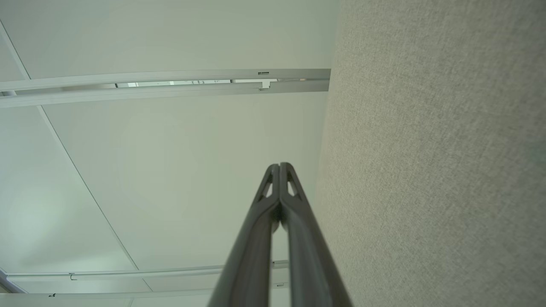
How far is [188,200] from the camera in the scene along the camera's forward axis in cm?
89.4

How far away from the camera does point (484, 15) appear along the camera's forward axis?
0.109 metres

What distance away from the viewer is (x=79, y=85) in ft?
2.098

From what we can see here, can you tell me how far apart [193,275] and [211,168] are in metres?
0.693

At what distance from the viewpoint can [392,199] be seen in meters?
0.202

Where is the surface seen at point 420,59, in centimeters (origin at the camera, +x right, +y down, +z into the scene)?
(11.3, -7.3, 15.8)

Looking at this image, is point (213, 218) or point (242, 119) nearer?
point (242, 119)

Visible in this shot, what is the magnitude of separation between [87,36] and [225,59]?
405 mm

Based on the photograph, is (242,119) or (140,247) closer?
(242,119)

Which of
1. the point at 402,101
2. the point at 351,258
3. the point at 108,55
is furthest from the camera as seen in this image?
the point at 108,55

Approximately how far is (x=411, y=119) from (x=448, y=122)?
0.034 meters

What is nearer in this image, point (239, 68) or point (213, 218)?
point (239, 68)

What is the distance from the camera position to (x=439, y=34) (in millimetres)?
140

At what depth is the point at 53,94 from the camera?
0.644m

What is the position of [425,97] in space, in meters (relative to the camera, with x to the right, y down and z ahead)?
(0.115, -0.043, 0.156)

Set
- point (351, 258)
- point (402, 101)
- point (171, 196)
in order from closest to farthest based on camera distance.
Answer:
point (402, 101)
point (351, 258)
point (171, 196)

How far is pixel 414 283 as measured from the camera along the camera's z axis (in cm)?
18.1

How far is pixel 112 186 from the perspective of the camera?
82.4 cm

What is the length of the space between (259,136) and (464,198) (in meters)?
0.683

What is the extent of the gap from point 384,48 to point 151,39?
658 millimetres

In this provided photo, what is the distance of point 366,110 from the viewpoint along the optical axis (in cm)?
24.1

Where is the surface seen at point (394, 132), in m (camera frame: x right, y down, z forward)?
(0.112, -0.020, 0.193)

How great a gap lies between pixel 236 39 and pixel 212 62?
101 millimetres
